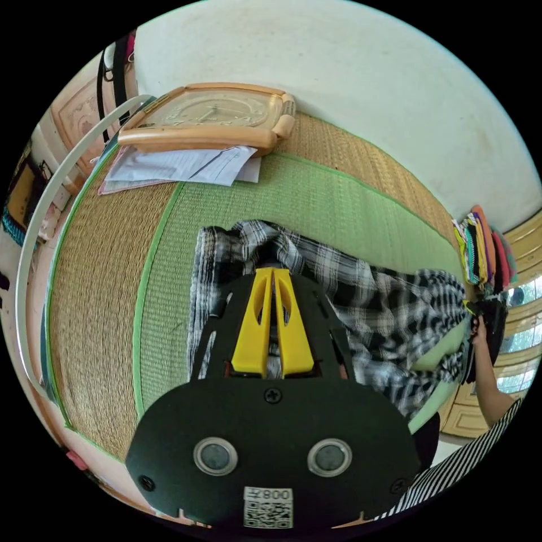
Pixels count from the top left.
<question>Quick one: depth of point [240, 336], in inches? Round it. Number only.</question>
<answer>3</answer>
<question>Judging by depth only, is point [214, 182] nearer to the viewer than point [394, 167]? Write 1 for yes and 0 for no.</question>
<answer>1</answer>
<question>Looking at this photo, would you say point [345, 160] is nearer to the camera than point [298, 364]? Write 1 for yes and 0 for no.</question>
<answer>0</answer>
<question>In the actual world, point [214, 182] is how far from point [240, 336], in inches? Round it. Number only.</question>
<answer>8</answer>
